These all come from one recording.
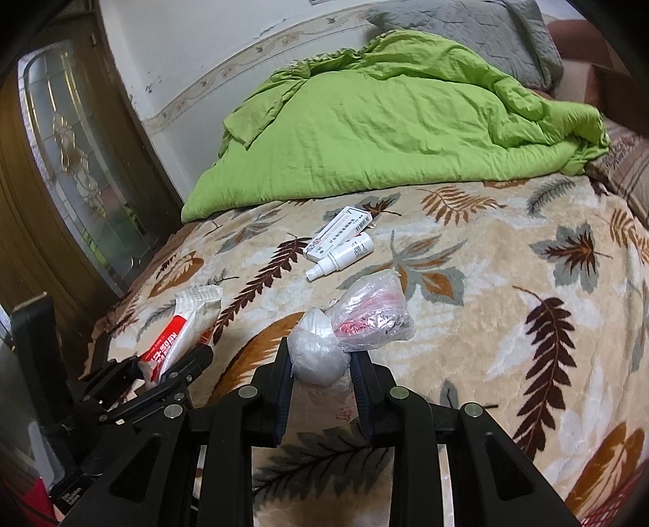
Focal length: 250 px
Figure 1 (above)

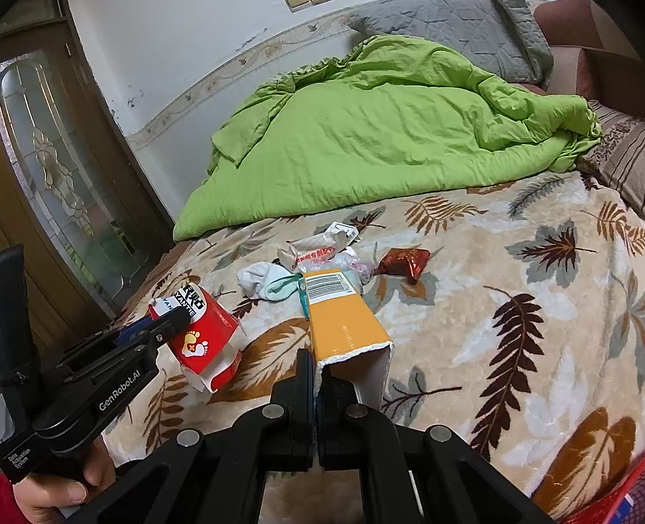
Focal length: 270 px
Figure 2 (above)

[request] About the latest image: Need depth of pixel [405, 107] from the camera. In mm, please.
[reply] 596
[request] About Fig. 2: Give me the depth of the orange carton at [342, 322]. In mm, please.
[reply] 99
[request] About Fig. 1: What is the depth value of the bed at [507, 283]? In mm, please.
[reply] 217
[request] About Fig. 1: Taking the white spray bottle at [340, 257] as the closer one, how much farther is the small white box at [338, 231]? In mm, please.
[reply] 50
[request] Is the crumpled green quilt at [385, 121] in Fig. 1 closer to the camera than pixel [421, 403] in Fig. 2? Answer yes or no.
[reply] no
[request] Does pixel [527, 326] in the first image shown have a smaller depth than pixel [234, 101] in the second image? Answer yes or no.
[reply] yes
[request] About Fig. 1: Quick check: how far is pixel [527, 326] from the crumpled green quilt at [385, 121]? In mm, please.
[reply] 534
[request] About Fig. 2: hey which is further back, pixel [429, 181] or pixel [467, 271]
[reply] pixel [429, 181]
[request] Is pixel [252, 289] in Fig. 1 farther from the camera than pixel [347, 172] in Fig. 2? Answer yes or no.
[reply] no
